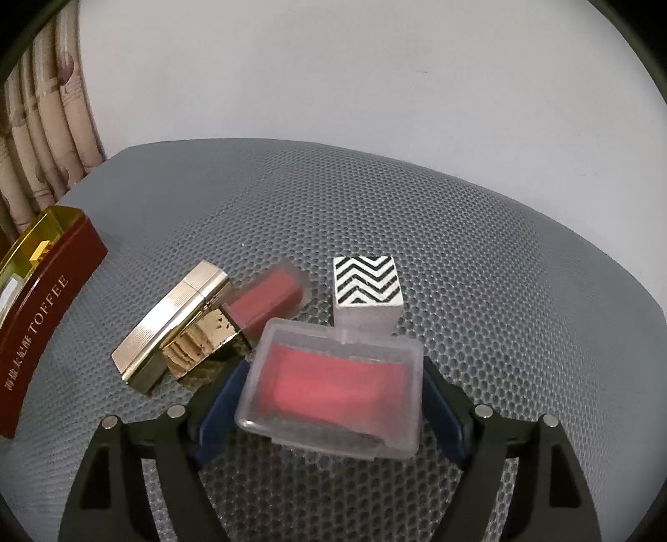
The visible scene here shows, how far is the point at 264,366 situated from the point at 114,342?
13.6 cm

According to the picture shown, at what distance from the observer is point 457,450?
0.06 meters

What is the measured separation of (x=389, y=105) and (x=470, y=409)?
0.34 m

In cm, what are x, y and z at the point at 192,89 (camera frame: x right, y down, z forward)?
(-25.4, -36.0, 31.3)

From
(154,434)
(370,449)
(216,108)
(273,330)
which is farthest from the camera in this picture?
(216,108)

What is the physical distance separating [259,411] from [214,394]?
0.062 ft

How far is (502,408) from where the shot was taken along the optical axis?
11.8cm

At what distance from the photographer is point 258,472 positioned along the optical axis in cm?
10.2

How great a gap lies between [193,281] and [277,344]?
71 mm

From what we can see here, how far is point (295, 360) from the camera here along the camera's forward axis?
0.340 feet

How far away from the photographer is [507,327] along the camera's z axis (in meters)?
0.15

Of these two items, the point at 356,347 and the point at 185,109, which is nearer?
the point at 356,347

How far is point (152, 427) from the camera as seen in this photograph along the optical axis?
61 mm

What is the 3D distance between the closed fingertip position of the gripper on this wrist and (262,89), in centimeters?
39.0

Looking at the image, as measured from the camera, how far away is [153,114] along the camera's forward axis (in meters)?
0.37

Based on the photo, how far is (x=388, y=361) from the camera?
104 mm

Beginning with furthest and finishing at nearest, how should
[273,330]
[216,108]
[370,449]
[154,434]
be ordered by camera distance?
[216,108]
[273,330]
[370,449]
[154,434]

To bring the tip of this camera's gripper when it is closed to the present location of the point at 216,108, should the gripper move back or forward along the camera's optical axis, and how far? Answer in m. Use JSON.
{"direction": "forward", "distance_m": 0.209}

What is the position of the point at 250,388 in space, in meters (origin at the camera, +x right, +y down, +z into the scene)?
(-0.033, 0.042, 0.095)

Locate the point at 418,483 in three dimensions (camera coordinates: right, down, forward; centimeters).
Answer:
(4.5, 10.2, 9.7)

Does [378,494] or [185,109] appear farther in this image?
[185,109]

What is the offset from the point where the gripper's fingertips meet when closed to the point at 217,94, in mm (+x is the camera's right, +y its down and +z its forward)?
(-196, -364, 187)

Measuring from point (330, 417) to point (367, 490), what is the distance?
55 millimetres

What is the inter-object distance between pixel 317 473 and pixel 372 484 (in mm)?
29

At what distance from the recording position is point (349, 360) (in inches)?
4.10

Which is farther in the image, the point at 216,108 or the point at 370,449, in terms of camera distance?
the point at 216,108

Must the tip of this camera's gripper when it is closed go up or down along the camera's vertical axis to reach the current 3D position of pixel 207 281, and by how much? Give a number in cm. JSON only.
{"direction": "up", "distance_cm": 3.9}
